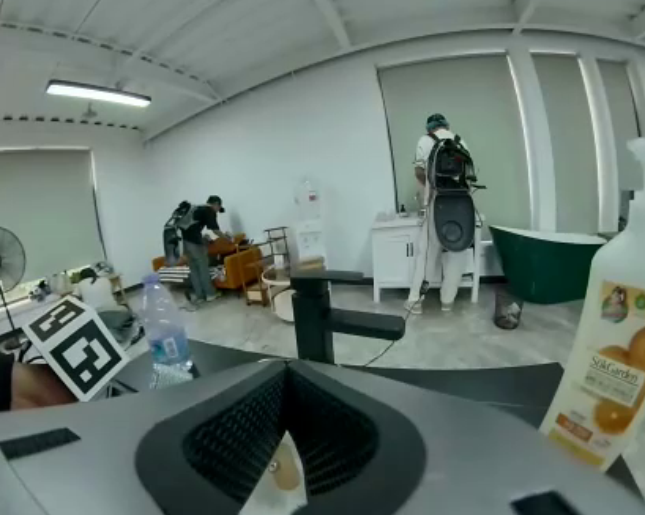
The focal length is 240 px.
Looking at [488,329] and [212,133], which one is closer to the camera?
[488,329]

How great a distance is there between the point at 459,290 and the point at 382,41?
2667 millimetres

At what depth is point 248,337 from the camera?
1870 millimetres

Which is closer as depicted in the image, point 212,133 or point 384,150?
point 384,150

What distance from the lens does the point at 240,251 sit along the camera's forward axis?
108.19 inches

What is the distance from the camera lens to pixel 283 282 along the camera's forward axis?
187.3cm

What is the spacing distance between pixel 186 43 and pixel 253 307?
2.84 metres

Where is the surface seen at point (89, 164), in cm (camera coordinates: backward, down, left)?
(-246.5, -141.6, 354.3)

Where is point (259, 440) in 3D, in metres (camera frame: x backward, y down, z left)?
(-0.081, 0.074, 0.023)

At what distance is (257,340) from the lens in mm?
1821

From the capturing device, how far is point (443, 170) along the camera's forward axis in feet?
5.12

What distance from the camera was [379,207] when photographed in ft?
8.39

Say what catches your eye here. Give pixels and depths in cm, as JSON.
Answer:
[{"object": "knob", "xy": [284, 465], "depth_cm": 26.1}]

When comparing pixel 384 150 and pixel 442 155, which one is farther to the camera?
pixel 384 150

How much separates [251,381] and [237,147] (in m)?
3.31

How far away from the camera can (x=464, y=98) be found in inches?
82.74

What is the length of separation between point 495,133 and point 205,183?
145.13 inches

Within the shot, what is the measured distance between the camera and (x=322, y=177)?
8.667ft
